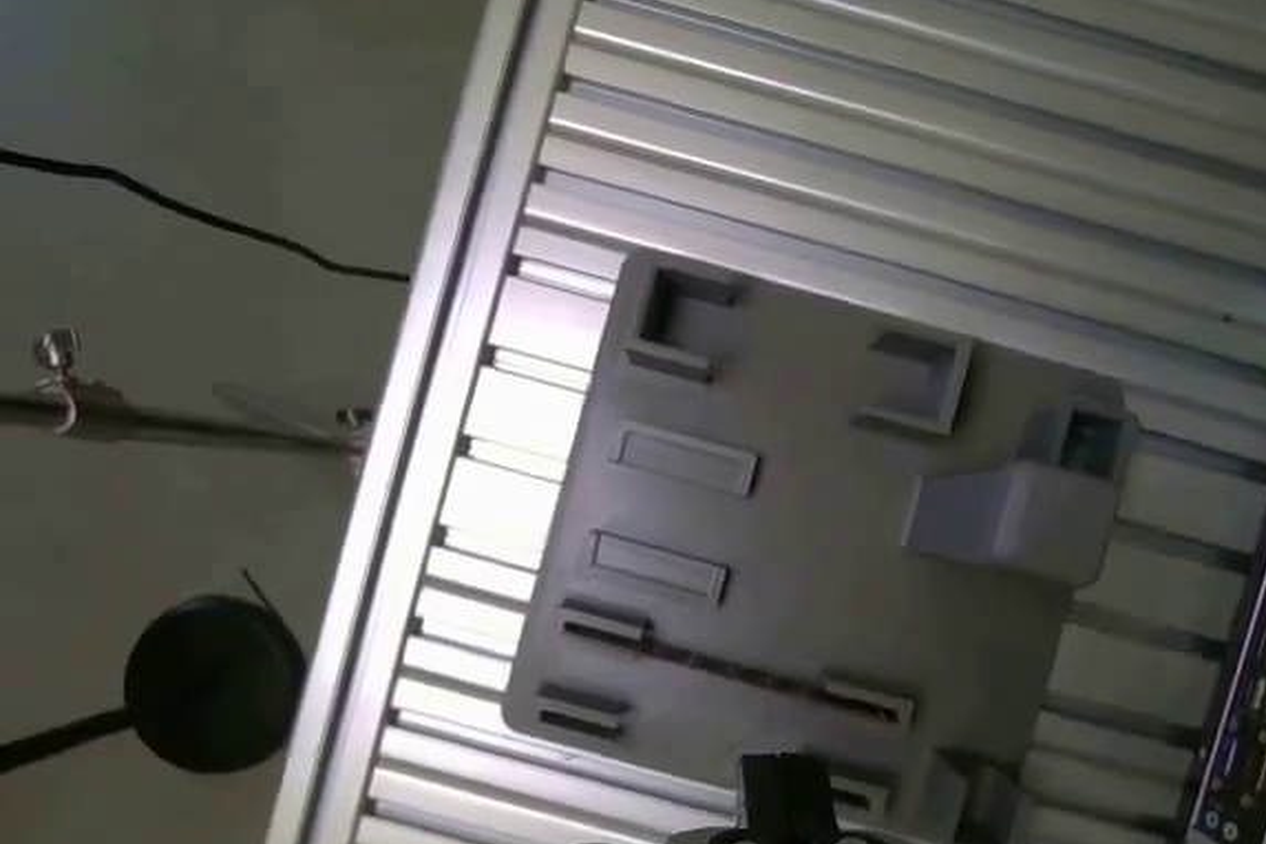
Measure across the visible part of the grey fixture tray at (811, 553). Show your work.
Actual span ≈ 21.6 cm
Edge pixels: (563, 485), (1062, 620)
Apparent span = √((1062 − 563)² + (620 − 485)²) = 517 px
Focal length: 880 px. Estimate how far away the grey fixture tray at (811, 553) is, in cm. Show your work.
Distance = focal length × actual span / apparent span = 880 × 21.6 / 517 = 36.8 cm
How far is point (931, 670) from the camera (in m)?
0.36
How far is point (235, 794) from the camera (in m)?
1.19
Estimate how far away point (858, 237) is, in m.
0.37
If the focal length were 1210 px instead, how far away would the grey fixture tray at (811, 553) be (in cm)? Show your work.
Distance = focal length × actual span / apparent span = 1210 × 21.6 / 517 = 50.6 cm
